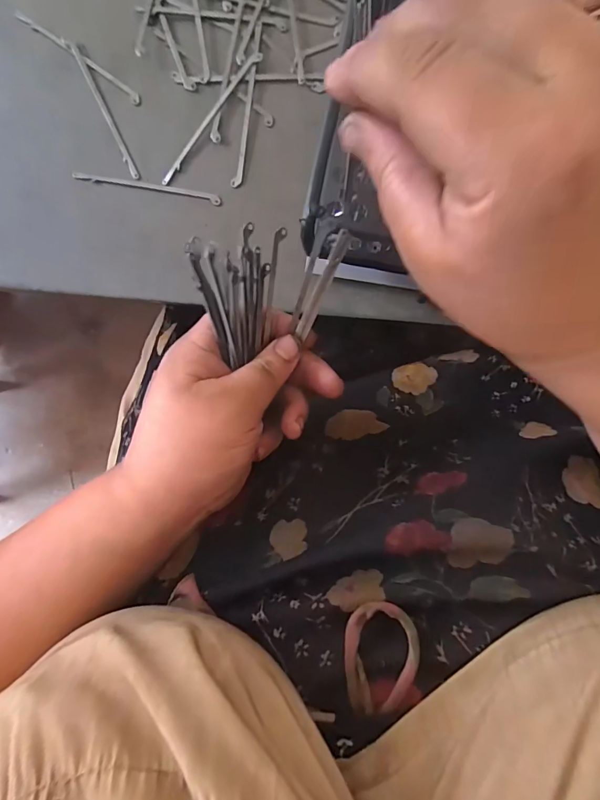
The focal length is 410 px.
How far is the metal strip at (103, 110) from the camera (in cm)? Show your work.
Edge pixels: (74, 43), (139, 179)
True size ~ 11.1 cm
Apparent size = sqrt((139 - 74)**2 + (179 - 43)**2) = 151 px
Distance = focal length * true size / apparent size = 410 * 11.1 / 151 = 30.1 cm
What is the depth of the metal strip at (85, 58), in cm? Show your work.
Edge pixels: (17, 11), (140, 102)
True size ~ 11.2 cm
Apparent size = sqrt((140 - 17)**2 + (102 - 11)**2) = 153 px
Distance = focal length * true size / apparent size = 410 * 11.2 / 153 = 30.0 cm
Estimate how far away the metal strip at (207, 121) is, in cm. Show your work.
Edge pixels: (259, 52), (162, 183)
True size ~ 11.7 cm
Apparent size = sqrt((259 - 162)**2 + (183 - 52)**2) = 163 px
Distance = focal length * true size / apparent size = 410 * 11.7 / 163 = 29.4 cm
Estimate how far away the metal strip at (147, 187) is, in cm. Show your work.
Edge pixels: (73, 173), (222, 201)
True size ~ 11.2 cm
Apparent size = sqrt((222 - 73)**2 + (201 - 173)**2) = 152 px
Distance = focal length * true size / apparent size = 410 * 11.2 / 152 = 30.2 cm
